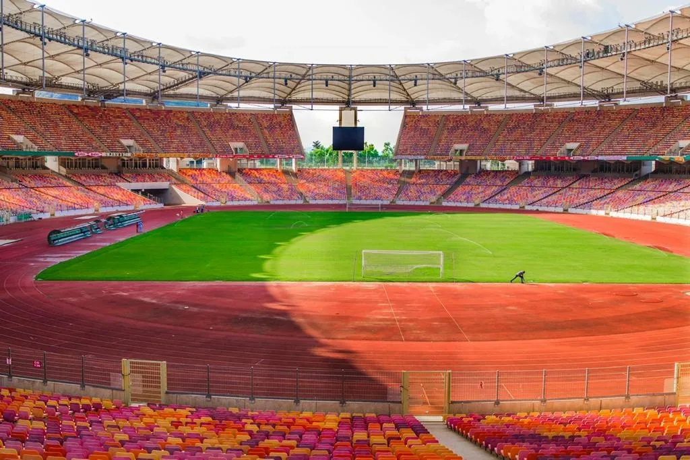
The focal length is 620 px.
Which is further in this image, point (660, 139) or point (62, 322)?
point (660, 139)

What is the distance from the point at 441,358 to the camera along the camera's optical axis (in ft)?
68.1

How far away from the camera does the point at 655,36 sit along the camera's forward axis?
59375mm

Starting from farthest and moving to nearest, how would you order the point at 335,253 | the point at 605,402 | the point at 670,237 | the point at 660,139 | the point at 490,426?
the point at 660,139 → the point at 670,237 → the point at 335,253 → the point at 605,402 → the point at 490,426

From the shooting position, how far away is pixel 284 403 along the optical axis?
16391 mm

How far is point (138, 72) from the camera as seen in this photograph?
75.1 m

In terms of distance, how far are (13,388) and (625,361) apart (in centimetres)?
1849

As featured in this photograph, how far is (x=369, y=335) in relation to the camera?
76.4 ft

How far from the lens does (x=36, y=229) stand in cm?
5194

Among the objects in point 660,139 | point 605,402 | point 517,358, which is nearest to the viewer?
point 605,402

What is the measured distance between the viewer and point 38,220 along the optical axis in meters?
58.5

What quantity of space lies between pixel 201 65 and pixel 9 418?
230 feet

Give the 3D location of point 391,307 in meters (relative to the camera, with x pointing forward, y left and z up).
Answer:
(27.67, -2.05, -3.42)

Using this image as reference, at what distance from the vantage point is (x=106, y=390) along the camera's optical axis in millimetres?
16781

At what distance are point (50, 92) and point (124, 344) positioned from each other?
203 ft

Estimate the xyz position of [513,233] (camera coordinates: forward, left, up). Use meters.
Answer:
(53.94, -14.52, -0.26)

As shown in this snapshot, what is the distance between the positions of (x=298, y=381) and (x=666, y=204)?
59426 mm

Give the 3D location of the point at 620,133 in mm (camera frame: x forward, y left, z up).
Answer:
(79188, -34901, 12175)

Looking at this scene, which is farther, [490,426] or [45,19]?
[45,19]

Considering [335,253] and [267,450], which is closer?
[267,450]

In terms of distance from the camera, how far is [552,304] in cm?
2816

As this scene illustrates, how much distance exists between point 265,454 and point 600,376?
12443 mm

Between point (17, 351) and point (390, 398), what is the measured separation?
12.4 meters
